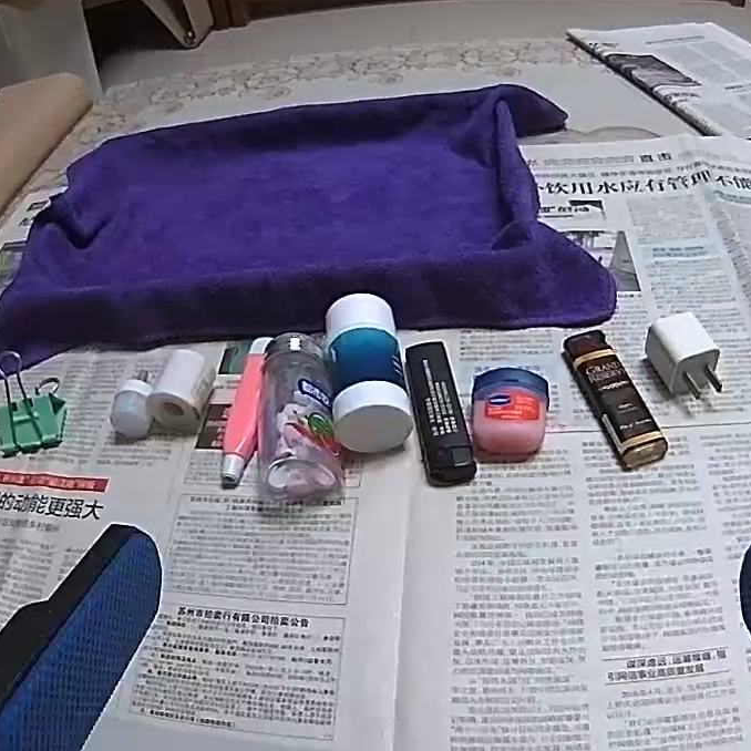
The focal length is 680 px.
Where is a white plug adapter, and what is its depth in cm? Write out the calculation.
Pixel: (681, 349)
Edges: (660, 319), (705, 387)
Span in pixels = √((705 − 660)² + (387 − 319)²) = 82 px
Real span ≈ 4.1 cm
Distance = focal length × real span ÷ span in pixels = 680 × 4.1 ÷ 82 = 34.0 cm
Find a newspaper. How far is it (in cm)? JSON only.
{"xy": [724, 84], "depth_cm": 57.8}
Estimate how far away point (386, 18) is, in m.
1.983
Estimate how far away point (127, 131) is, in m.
0.603
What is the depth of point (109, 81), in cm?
187.6
